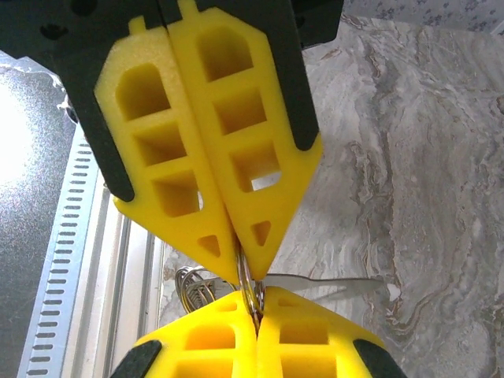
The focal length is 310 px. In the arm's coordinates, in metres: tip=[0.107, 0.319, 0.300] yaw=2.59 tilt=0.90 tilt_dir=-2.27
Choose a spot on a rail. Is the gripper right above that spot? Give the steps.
Rail: pixel (87, 236)
Going straight down, the gripper lands at: (210, 329)
Error right in the image ≈ -0.151 m
Error up in the image ≈ 0.102 m
Image right, in the arm's axes = (cos(yaw), sin(yaw)) = (cos(2.59), sin(2.59)) = (-0.852, 0.524)
Image up, in the arm's axes = (-sin(yaw), cos(yaw)) = (-0.524, -0.852)
Move = error right · image right + error up · image up = -0.151 · (-0.852, 0.524) + 0.102 · (-0.524, -0.852) = (0.075, -0.166) m
Goal = tip + move = (0.107, 0.319) + (0.075, -0.166) = (0.182, 0.153) m
Length of the move = √(0.075² + (-0.166)²) = 0.182 m
Lined up (within 0.02 m)? 0.182 ≥ 0.02, so no
